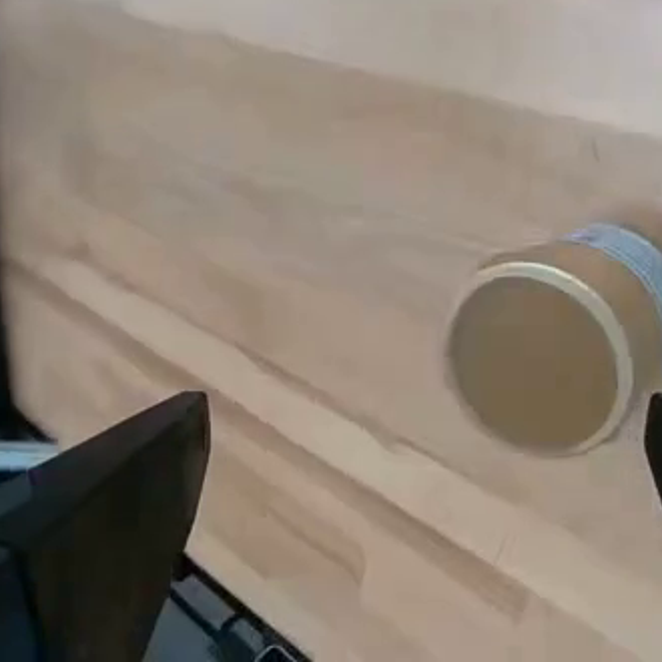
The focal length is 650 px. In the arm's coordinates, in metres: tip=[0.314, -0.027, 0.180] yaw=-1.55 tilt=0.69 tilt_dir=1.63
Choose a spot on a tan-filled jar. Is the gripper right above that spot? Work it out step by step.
Tan-filled jar: pixel (578, 307)
Spot straight below the gripper: (604, 289)
Gap right in the image: about -0.005 m
Gap up in the image: about -0.005 m
Image right, in the arm's axes = (cos(yaw), sin(yaw)) = (cos(-1.55), sin(-1.55)) = (0.021, -1.000)
Image up, in the arm's axes = (-sin(yaw), cos(yaw)) = (1.000, 0.021)
Move = gap right * image right + gap up * image up = -0.005 * (0.021, -1.000) + (-0.005) * (1.000, 0.021) = (-0.005, 0.005) m
Target = tip + move = (0.314, -0.027) + (-0.005, 0.005) = (0.309, -0.022) m
Distance to move = sqrt((-0.005)^2 + 0.005^2) = 0.007 m
Lined up (within 0.02 m)? 0.007 < 0.02, so yes
